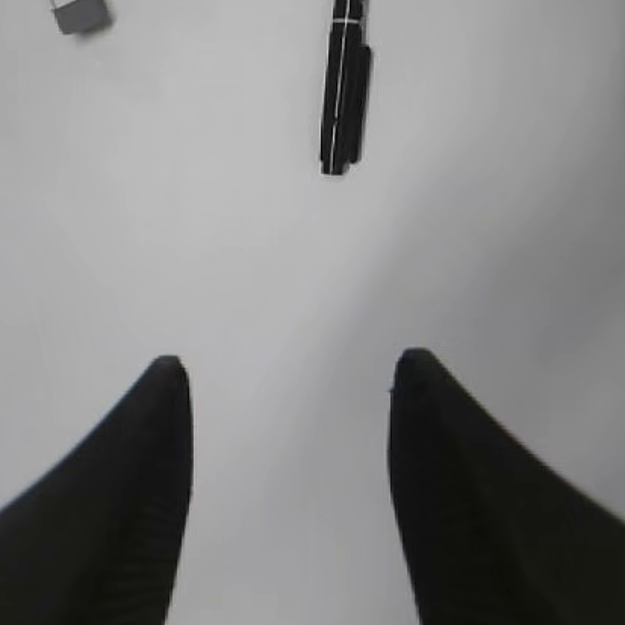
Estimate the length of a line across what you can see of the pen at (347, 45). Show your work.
Actual size: about 1.3 cm
Opposite edges: (329, 44), (370, 47)
Size in pixels = sqrt((370 - 329)^2 + (47 - 44)^2) = 41 px
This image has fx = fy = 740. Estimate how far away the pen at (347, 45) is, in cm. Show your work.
Depth = focal length * actual size / size in pixels = 740 * 1.3 / 41 = 23.5 cm
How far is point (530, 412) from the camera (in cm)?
25.7
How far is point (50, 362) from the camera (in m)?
0.272
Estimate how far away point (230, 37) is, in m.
0.245
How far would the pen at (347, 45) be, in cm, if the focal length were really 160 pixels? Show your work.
Depth = focal length * actual size / size in pixels = 160 * 1.3 / 41 = 5.1 cm
